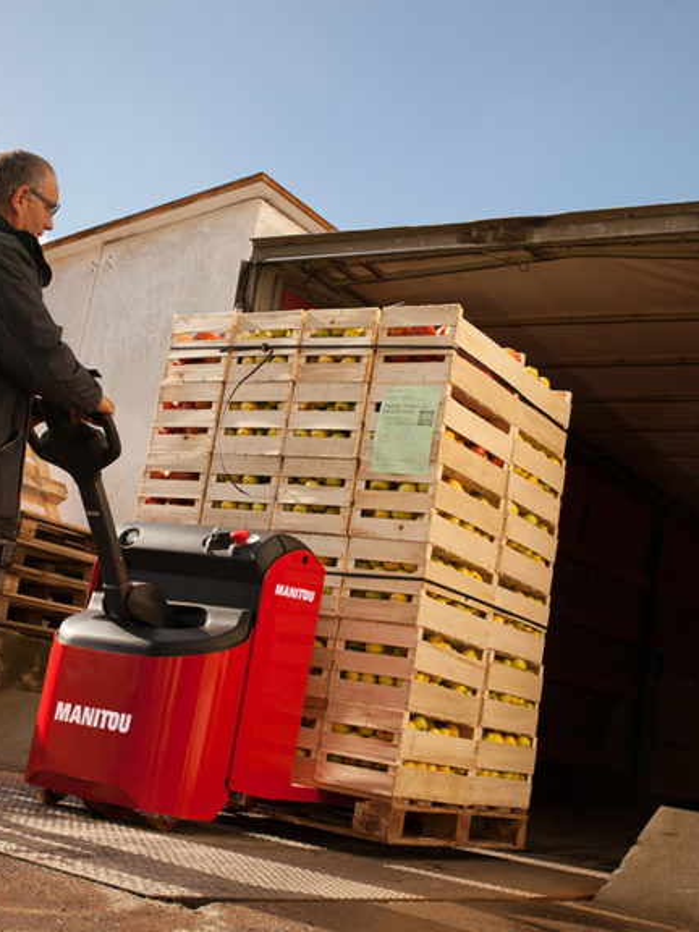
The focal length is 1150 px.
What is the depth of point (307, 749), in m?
5.129
